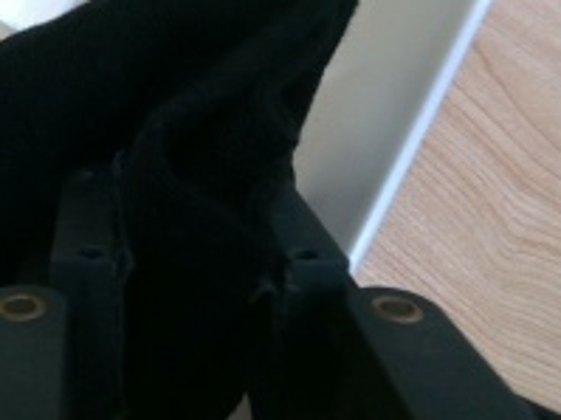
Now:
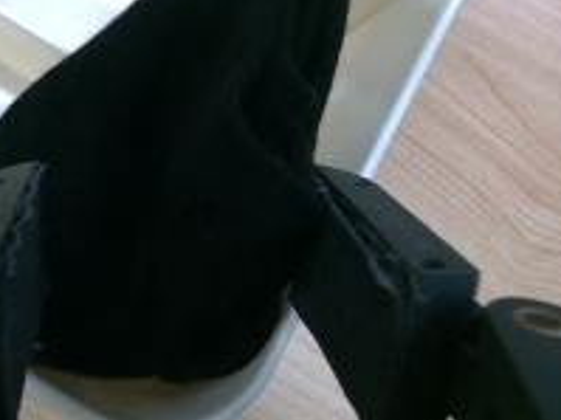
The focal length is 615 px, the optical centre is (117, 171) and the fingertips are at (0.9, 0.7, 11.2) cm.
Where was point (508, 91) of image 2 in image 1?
[501, 66]
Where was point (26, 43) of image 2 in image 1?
out of view
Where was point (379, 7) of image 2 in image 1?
out of view
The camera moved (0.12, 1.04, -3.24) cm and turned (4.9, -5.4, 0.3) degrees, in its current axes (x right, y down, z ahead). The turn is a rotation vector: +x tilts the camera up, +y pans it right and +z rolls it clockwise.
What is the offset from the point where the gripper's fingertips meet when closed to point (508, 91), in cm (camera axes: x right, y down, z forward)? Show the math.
Match in image 1: (501, 66)
Lens distortion: small
Without the rotation = (501, 66) rotated by (-4.9, 5.4, -0.3) degrees = (581, 112)
Disparity in x = 581 - 508 = 73 px
Pixels from centre = 581 - 117 = 464 px
Depth = (focal length * move right - pixels from centre * move ahead) / disparity = (615 * 0.12 - 464 * (-3.24)) / 73 = (73.8 - (-1503.36)) / 73 = 1577.16 / 73 = 21.6 cm
Right of the camera = (x - centre x) * depth / focal length = (508 - 117) * 21.6 / 615 = 13.7 cm
Down from the camera = (y - centre y) * depth / focal length = (91 - 171) * 21.6 / 615 = -2.8 cm
Offset = (right, down, depth) - fingertips = (13.7, -2.8, 21.6) - (0.9, 0.7, 11.2) = (12.8, -3.5, 10.4) cm
If I closed now, would that point be between the fingertips? no
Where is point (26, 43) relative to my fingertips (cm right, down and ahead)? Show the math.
Match in image 1: out of view, so can't triangulate
Depth by eye ≈ 16.1 cm
Right of the camera = (x - centre x) * depth / focal length = (26 - 117) * 16.1 / 615 = -2.4 cm
Down from the camera = (y - centre y) * depth / focal length = (43 - 171) * 16.1 / 615 = -3.4 cm
Offset = (right, down, depth) - fingertips = (-2.4, -3.4, 16.1) - (0.9, 0.7, 11.2) = (-3.3, -4.1, 4.9) cm
If I closed now, would that point be between the fingertips? no
